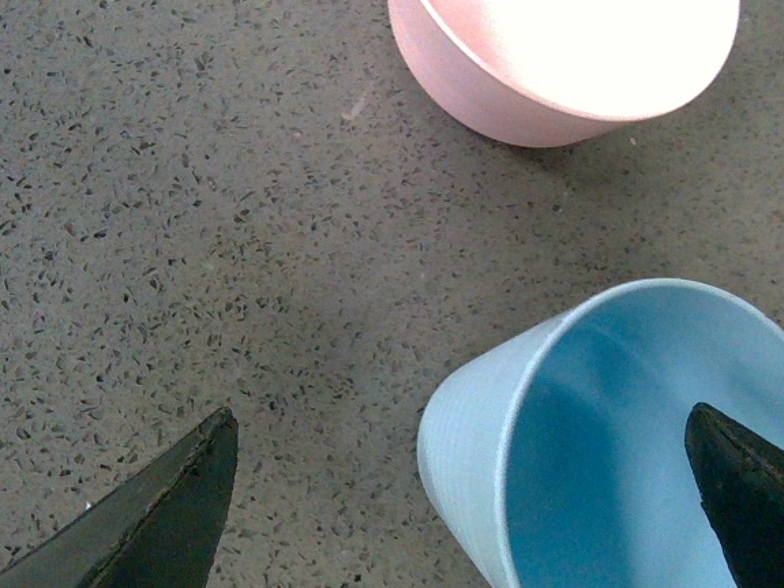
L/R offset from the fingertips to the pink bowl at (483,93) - Right 0.5 in
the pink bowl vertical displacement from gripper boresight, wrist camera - Up 1.7 in
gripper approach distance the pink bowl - 3.7 in
